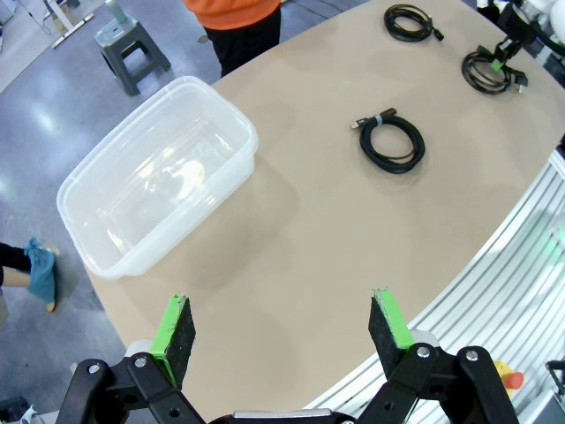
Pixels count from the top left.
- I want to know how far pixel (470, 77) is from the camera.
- about 0.589 m
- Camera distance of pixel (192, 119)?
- about 0.584 m
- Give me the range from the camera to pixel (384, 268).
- about 0.495 m
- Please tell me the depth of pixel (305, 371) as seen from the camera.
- about 0.458 m
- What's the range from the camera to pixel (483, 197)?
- about 0.512 m
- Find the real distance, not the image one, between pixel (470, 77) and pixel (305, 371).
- about 0.694 m
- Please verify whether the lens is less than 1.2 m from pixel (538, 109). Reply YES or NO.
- YES
